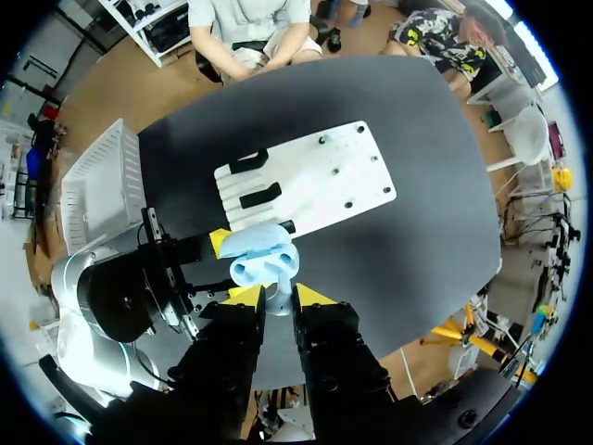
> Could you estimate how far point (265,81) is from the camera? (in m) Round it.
Approx. 0.34 meters
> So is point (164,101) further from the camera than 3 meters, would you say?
Nope
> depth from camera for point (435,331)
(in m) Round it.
Approx. 1.10 meters
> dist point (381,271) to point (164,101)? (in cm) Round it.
Approx. 174 centimeters
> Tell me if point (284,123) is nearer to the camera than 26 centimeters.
Nope
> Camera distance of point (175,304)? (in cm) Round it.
Approx. 14 centimeters
